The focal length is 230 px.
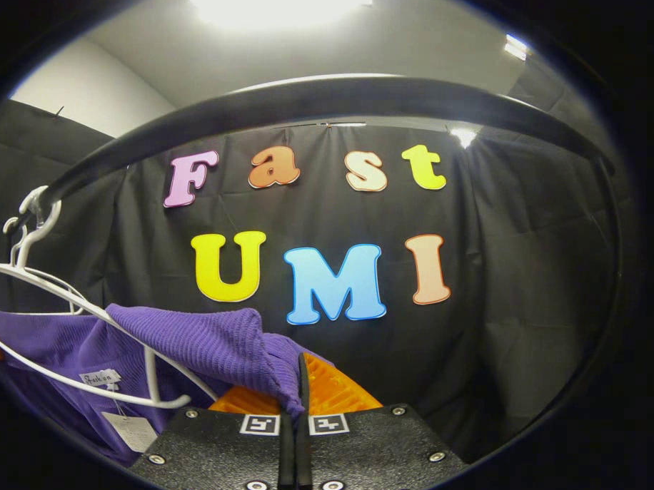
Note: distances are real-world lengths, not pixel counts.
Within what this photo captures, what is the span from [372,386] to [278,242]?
2.522 feet

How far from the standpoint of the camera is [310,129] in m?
0.993

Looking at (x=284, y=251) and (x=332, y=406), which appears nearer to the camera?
(x=332, y=406)

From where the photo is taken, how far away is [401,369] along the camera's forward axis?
0.770 meters

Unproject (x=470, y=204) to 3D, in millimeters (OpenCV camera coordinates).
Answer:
(657, -205, 875)

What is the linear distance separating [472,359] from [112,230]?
5.846 ft

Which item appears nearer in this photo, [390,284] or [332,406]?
[332,406]

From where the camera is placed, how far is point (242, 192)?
0.898 metres

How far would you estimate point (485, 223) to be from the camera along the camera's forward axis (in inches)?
31.43

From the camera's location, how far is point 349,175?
3.030ft

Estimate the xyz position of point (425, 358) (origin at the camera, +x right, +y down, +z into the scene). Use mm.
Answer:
(429, 523, 781)

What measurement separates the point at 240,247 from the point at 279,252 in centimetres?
15.9

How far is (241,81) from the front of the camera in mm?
1618

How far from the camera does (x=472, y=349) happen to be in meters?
0.714

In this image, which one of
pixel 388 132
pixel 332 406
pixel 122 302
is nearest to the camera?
pixel 332 406

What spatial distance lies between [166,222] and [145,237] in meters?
0.139

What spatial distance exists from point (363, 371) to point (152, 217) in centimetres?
119.4

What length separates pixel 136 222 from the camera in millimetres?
796

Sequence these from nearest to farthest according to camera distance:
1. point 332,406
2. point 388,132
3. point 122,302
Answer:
point 332,406, point 122,302, point 388,132

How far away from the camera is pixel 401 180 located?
928 mm

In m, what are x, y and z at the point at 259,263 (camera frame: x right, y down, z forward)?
(-0.251, 0.079, 0.826)

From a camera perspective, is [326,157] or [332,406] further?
[326,157]

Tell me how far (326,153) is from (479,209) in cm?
73.9
